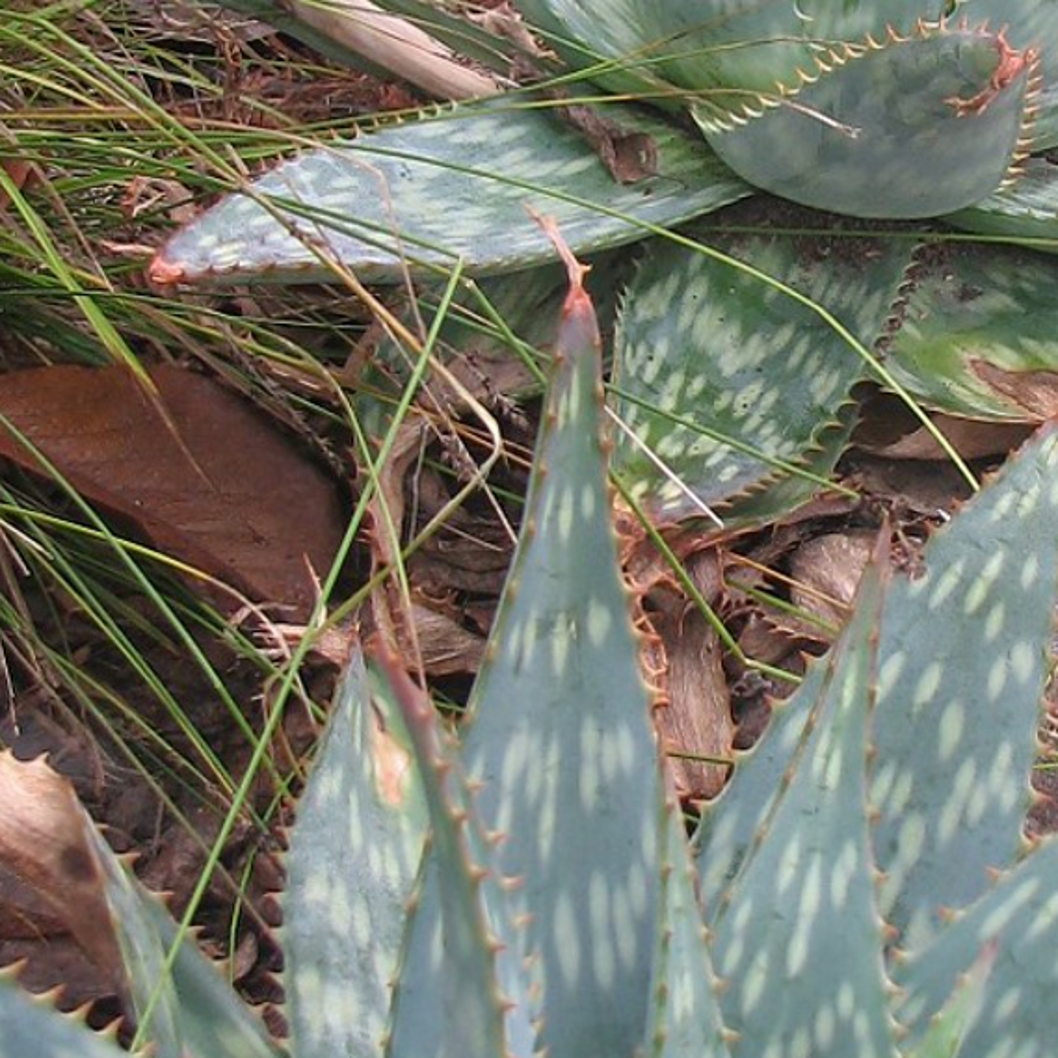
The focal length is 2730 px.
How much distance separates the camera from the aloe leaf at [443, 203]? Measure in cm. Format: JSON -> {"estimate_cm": 102.8}
